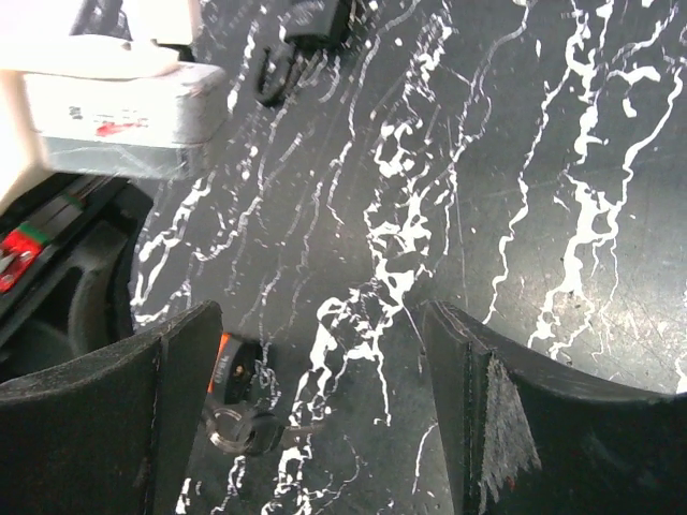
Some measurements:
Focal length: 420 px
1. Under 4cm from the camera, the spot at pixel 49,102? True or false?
False.
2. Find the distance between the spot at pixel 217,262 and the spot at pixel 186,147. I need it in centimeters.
Roughly 26.4cm.
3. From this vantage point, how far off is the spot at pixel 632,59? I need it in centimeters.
Roughly 23.7cm.
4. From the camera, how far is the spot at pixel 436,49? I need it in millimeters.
Roughly 300mm.
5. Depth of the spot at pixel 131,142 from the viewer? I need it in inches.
Roughly 4.0in.
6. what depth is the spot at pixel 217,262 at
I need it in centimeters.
Roughly 35.5cm.
